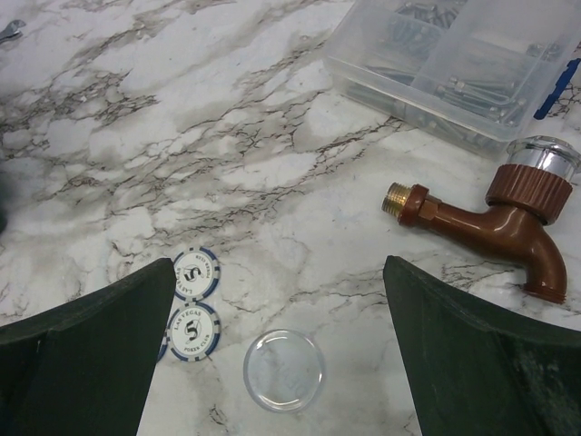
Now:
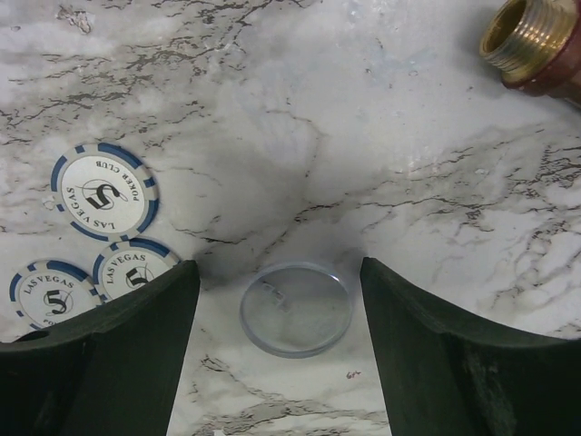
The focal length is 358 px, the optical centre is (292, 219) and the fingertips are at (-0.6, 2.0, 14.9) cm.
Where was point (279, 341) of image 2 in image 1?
[267, 397]
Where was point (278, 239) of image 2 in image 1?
[278, 312]
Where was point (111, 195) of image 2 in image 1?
[196, 274]
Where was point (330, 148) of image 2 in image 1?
[313, 258]
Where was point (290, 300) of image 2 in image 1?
[279, 359]
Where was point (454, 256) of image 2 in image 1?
[393, 339]
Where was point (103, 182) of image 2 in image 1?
[195, 266]
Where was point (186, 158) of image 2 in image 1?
[238, 258]
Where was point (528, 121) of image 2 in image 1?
[427, 248]
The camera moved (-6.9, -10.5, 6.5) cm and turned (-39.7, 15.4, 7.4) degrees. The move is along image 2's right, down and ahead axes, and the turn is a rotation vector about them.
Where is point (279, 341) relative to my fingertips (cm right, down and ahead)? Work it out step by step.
In image 1: (267, 397)
Lens distortion: small
Without the rotation = (267, 397) rotated by (39.7, -15.4, -7.4) degrees = (176, 144)
Shift in y = 144 - 341 = -197 px
Pixels from centre = 144 - 219 = -75 px
Depth = (focal length × move down - pixels from centre × move ahead) / shift = (358 × (-10.5) - (-75) × 6.5) / (-197) = (-3759 - (-487.5)) / (-197) = -3271.5 / (-197) = 16.6 cm
Right of the camera = (x - centre x) × depth / focal length = (279 - 292) × 16.6 / 358 = -0.6 cm
Down from the camera = (y - centre y) × depth / focal length = (341 - 219) × 16.6 / 358 = 5.7 cm
Offset = (right, down, depth) - fingertips = (-0.6, 5.7, 16.6) - (-0.6, 2.0, 14.9) = (0.0, 3.7, 1.7) cm
Between the fingers? no
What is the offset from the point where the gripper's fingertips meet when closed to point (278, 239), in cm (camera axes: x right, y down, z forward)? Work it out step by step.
In image 1: (278, 312)
Lens distortion: small
Without the rotation = (278, 312) rotated by (39.7, -15.4, -7.4) degrees = (166, 57)
Shift in y = 57 - 239 = -182 px
Pixels from centre = 57 - 219 = -162 px
Depth = (focal length × move down - pixels from centre × move ahead) / shift = (358 × (-10.5) - (-162) × 6.5) / (-182) = (-3759 - (-1053)) / (-182) = -2706 / (-182) = 14.9 cm
Right of the camera = (x - centre x) × depth / focal length = (278 - 292) × 14.9 / 358 = -0.6 cm
Down from the camera = (y - centre y) × depth / focal length = (239 - 219) × 14.9 / 358 = 0.8 cm
Offset = (right, down, depth) - fingertips = (-0.6, 0.8, 14.9) - (-0.6, 2.0, 14.9) = (0.0, -1.2, 0.0) cm
Between the fingers? maybe
